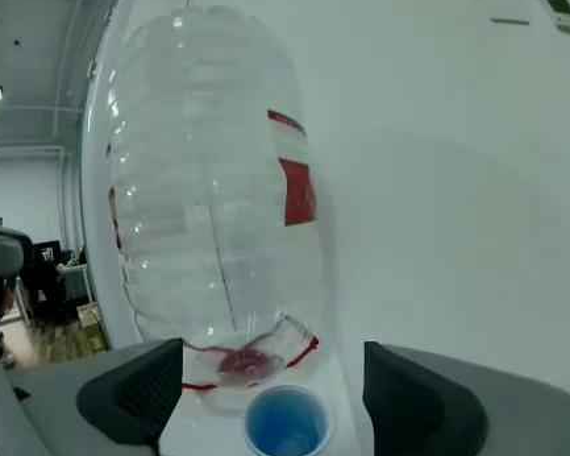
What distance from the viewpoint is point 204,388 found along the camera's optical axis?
20.2 cm

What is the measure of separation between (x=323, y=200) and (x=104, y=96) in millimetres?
789

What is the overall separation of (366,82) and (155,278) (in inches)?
17.03

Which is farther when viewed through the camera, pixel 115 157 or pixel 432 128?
pixel 432 128

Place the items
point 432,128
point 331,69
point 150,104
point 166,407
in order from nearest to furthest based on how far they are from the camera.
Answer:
point 166,407
point 150,104
point 432,128
point 331,69

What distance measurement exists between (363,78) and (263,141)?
304 millimetres

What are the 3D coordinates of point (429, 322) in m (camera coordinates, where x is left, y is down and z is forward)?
(-0.253, 0.155, 0.284)

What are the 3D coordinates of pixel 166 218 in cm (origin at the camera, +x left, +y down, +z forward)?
(8.8, -0.9, 13.4)

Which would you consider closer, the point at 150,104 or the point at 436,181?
the point at 150,104

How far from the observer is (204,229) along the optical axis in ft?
0.47

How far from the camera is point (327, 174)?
1.201 ft

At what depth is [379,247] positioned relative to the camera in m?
0.33

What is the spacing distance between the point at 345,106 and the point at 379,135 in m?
0.09

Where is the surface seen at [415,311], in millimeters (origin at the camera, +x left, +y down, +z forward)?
(-229, 139, 298)

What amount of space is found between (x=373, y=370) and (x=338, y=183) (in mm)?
326

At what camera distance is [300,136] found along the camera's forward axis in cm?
19.2

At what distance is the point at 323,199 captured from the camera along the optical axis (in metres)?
0.37

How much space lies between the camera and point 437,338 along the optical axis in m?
0.27

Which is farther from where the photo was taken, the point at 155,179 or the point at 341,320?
the point at 341,320

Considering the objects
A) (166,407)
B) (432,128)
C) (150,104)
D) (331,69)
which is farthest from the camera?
(331,69)

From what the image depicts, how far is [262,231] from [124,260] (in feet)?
0.44

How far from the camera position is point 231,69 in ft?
0.48

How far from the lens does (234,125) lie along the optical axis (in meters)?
0.15
